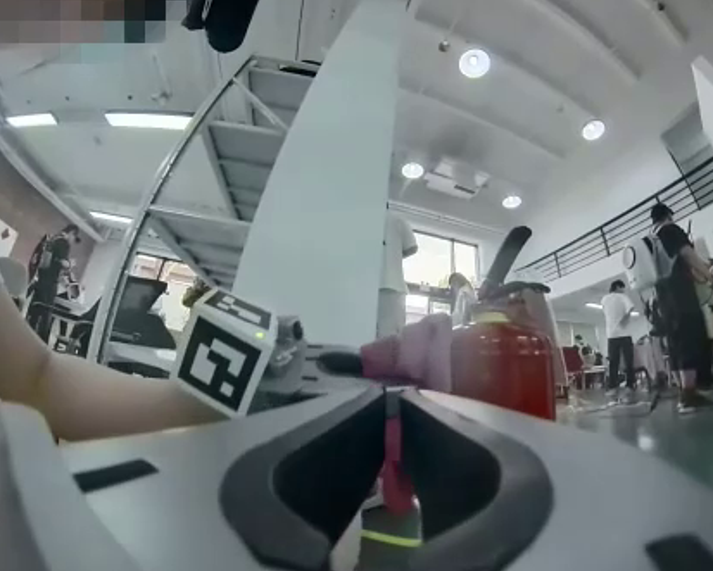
Query: what is distance of the extinguisher located at (513,359) to the camera
(in m)
Result: The extinguisher located at (513,359) lies at roughly 0.20 m from the camera.
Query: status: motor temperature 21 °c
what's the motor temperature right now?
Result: the motor temperature is 21 °c.
Query: Pixel (453,142) to the extinguisher located at (513,359), how far? (in m)
Result: The distance of pixel (453,142) from the extinguisher located at (513,359) is about 6.92 m.
Query: Which of pixel (394,71) and pixel (425,169) is at the front, depth-wise?
Result: Of the two, pixel (394,71) and pixel (425,169), the one nearest the camera is pixel (394,71).
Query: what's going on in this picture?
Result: a gripper with dark fingers is in front of a red container with a black handle, with a cube carrying a black and white marker beside it and people standing around a big bright room.
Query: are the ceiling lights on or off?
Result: they're on.
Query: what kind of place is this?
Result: it's a large indoor space with a high white ceiling and a railed upper level.
